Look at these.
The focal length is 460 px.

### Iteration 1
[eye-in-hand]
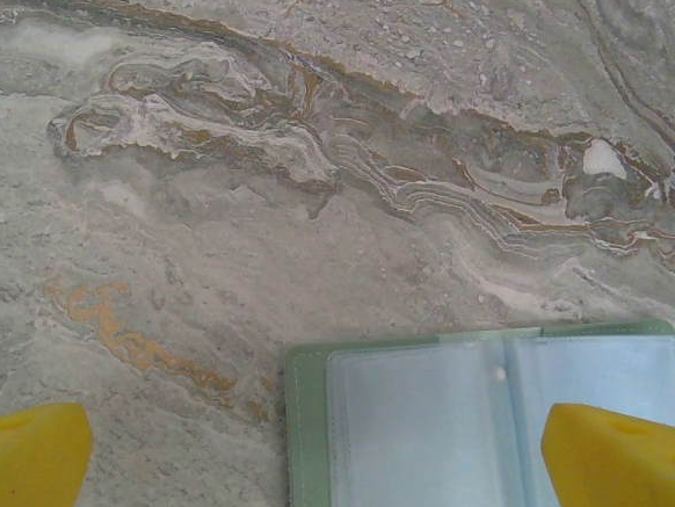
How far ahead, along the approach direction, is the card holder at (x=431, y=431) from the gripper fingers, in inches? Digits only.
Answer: 2.1
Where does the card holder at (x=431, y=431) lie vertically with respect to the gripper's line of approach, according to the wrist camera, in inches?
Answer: down 2.2

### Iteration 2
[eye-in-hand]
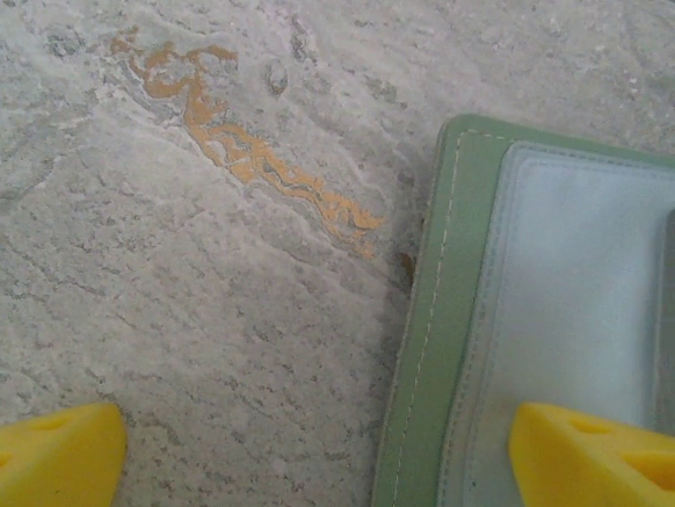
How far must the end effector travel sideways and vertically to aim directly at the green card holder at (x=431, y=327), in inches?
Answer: right 0.9, up 0.8

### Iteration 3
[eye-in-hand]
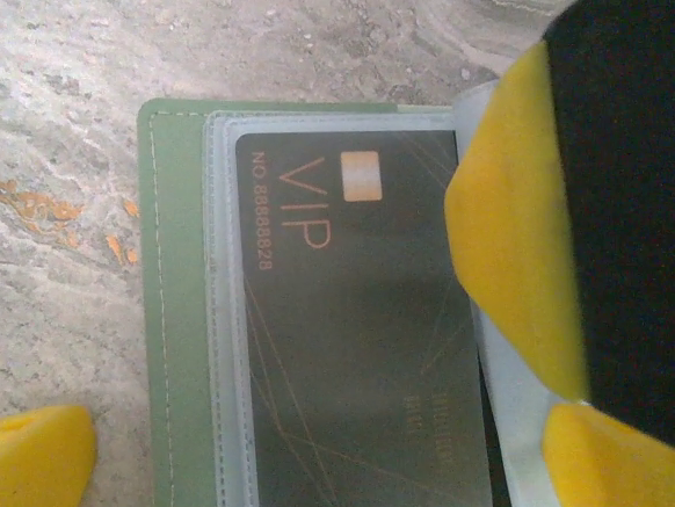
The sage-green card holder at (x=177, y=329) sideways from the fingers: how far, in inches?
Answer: left 1.1

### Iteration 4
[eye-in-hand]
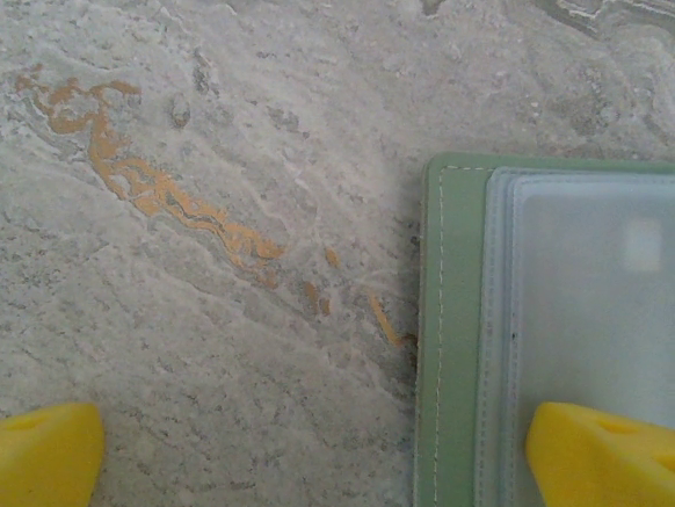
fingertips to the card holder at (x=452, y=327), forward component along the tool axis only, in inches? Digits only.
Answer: 0.4
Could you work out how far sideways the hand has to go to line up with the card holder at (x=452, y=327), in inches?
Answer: right 1.1
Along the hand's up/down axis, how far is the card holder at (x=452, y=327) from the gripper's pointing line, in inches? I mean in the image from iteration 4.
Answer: up 0.7
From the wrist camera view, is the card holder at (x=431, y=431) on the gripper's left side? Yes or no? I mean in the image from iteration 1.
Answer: no
